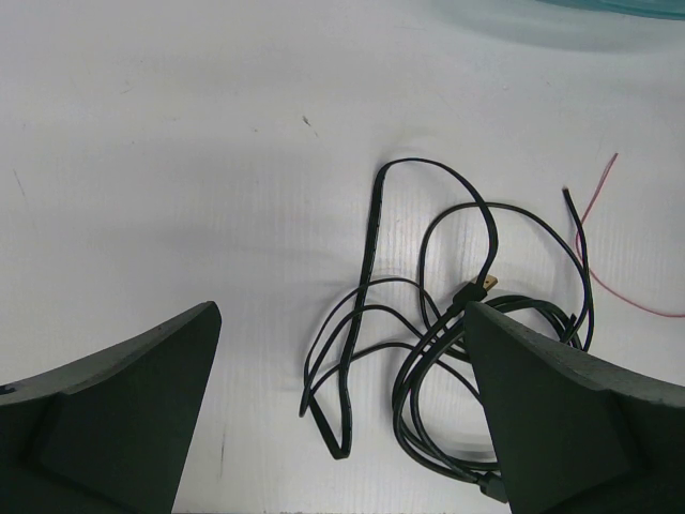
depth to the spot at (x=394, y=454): 29.6 cm
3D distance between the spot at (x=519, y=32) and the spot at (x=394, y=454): 30.1 cm
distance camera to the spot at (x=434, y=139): 27.9 cm
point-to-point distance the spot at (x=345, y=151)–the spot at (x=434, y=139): 6.0 cm
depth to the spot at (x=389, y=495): 29.9 cm
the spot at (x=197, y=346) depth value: 13.0 cm
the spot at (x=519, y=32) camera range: 27.7 cm
